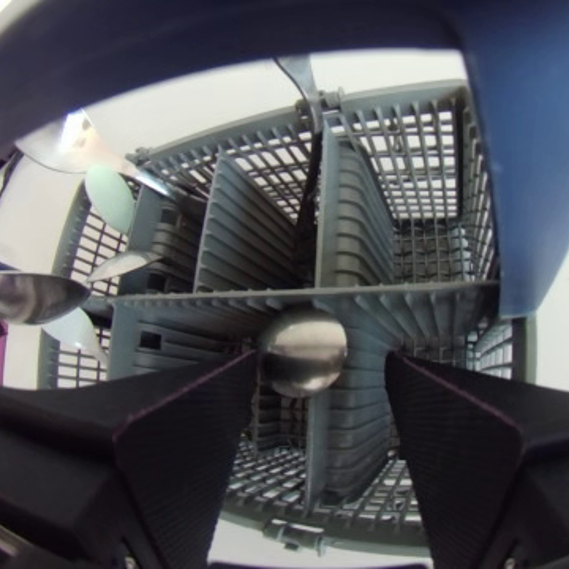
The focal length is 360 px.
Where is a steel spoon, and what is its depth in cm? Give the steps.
Position in the image: (304, 348)
Edges: (295, 312), (314, 392)
Size in the image = √((314 − 295)² + (392 − 312)²) = 82 px
Real size ≈ 2.5 cm
Depth = focal length × real size / size in the image = 360 × 2.5 / 82 = 11.0 cm
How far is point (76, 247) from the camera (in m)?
0.18
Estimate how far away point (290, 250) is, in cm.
19.3
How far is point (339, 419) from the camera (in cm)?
11.6
